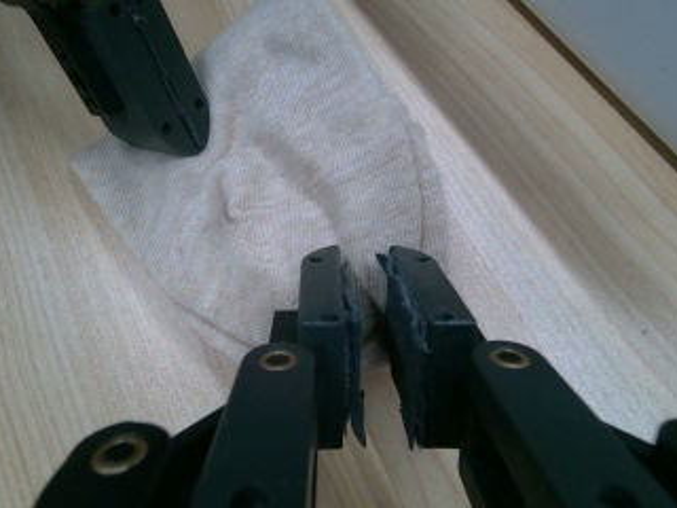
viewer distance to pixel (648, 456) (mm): 57
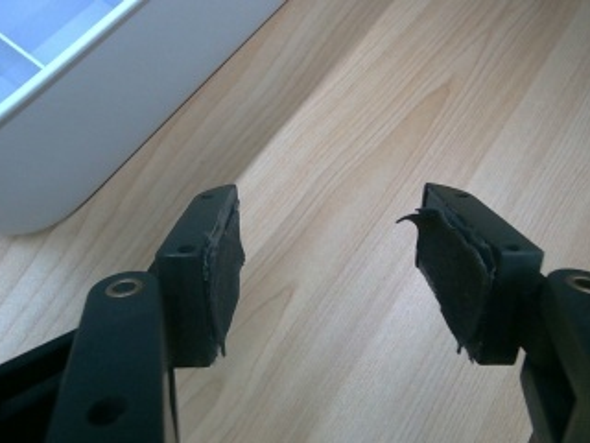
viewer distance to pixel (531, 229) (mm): 203
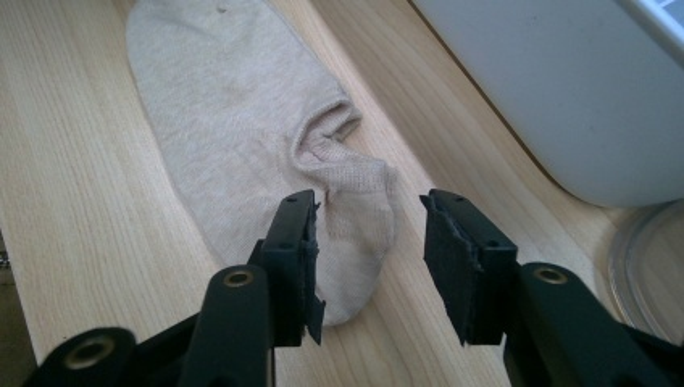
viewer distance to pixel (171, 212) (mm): 154
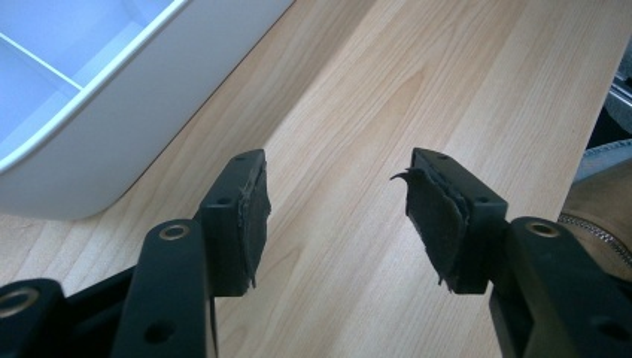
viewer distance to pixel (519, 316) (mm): 66
